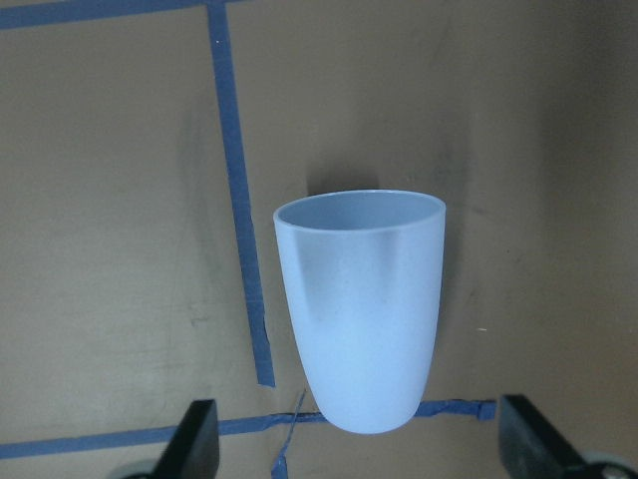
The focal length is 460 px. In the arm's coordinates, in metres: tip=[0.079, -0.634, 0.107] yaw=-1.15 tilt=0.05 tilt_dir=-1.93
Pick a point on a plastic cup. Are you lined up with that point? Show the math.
Plastic cup: at (362, 251)
Going straight down, the gripper lands at: (345, 357)
Offset right in the image ≈ 0.006 m
Offset up in the image ≈ 0.050 m
Image right, in the arm's axes = (cos(yaw), sin(yaw)) = (cos(-1.15), sin(-1.15)) = (0.408, -0.913)
Image up, in the arm's axes = (-sin(yaw), cos(yaw)) = (0.913, 0.408)
Move = offset right * image right + offset up * image up = 0.006 * (0.408, -0.913) + 0.050 * (0.913, 0.408) = (0.048, 0.015) m
New position = tip + move = (0.079, -0.634) + (0.048, 0.015) = (0.127, -0.619) m
Distance to move = sqrt(0.048^2 + 0.015^2) = 0.050 m
Lined up (within 0.02 m)? 0.050 >= 0.02, so no
